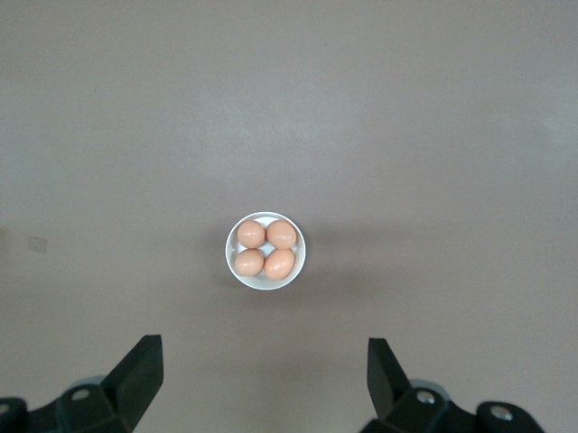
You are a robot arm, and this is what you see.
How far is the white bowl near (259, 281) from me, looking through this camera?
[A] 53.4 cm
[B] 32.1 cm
[A]
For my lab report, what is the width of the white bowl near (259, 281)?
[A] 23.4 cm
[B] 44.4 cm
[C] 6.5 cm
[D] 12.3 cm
[D]
